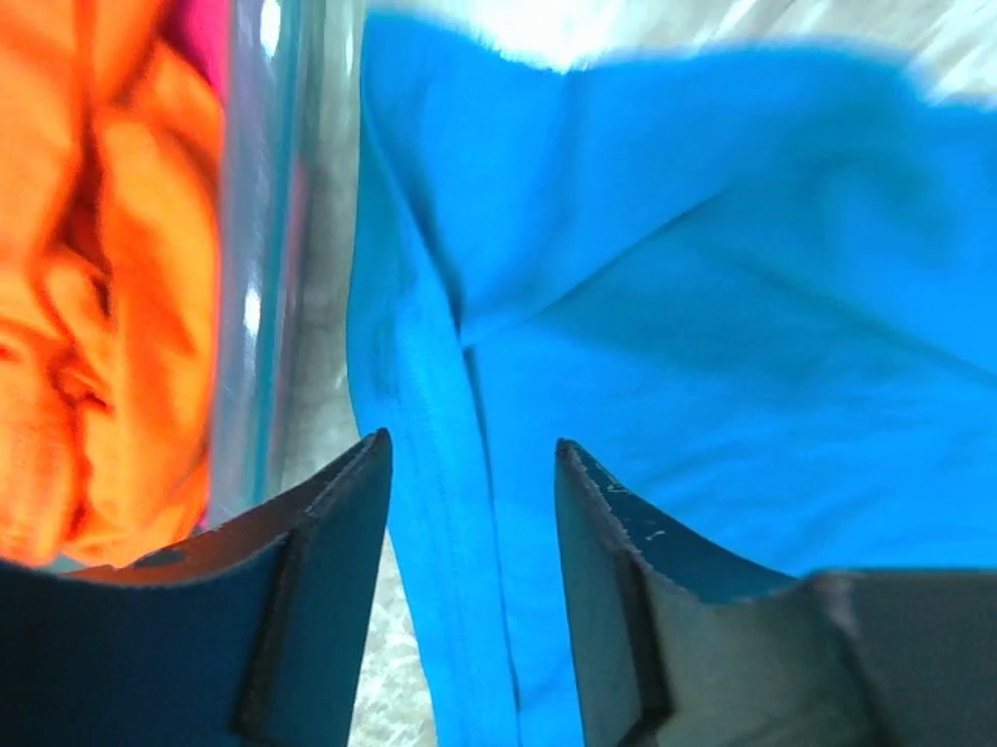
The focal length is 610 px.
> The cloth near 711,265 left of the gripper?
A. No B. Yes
A. No
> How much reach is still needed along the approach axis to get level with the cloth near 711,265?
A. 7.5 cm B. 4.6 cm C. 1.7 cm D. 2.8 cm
A. 7.5 cm
